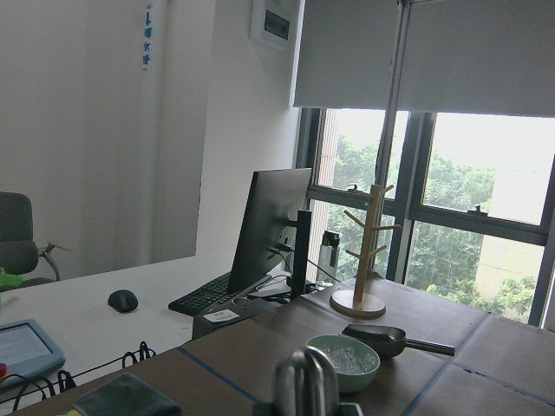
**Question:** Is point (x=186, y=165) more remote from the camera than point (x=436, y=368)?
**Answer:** yes

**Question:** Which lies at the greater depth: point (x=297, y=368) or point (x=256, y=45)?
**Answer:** point (x=256, y=45)

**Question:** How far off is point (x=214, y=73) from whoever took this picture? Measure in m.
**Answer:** 2.35 metres

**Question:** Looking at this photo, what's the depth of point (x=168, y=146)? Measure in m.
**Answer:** 2.54 metres

